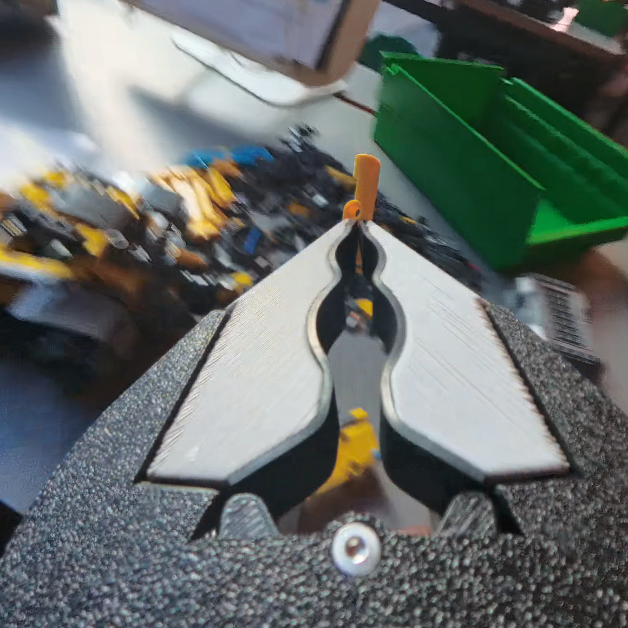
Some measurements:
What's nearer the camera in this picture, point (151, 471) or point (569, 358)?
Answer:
point (151, 471)
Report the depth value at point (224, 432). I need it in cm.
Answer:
7.4 centimeters
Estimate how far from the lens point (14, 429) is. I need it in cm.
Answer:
25.0 centimeters
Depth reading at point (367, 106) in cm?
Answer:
62.2 centimeters
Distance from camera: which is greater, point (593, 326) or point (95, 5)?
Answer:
point (95, 5)
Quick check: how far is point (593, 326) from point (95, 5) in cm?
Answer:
79.9 centimeters
